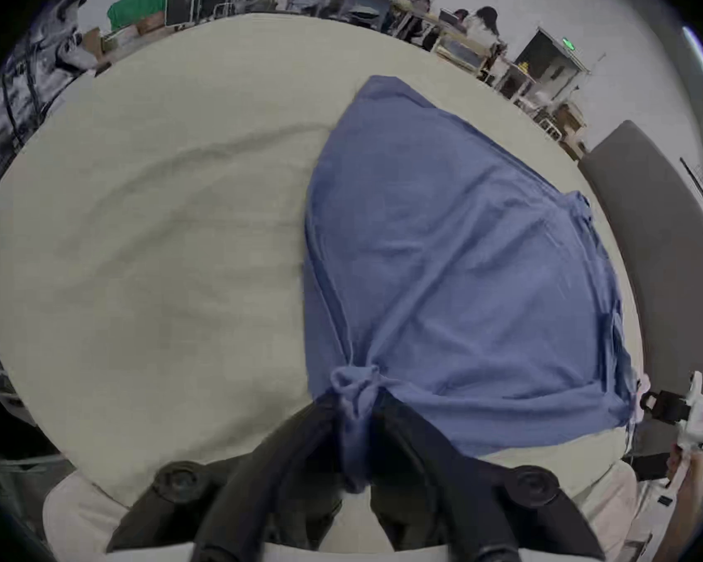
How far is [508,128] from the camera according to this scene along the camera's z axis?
476 mm

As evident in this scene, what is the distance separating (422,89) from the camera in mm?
378

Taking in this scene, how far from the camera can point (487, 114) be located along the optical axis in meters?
0.462

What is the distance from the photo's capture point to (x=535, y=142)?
21.45 inches

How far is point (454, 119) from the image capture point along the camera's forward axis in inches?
13.37

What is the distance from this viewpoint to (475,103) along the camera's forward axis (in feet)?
1.546

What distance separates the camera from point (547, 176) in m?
0.428

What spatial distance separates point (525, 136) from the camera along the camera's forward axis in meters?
0.518
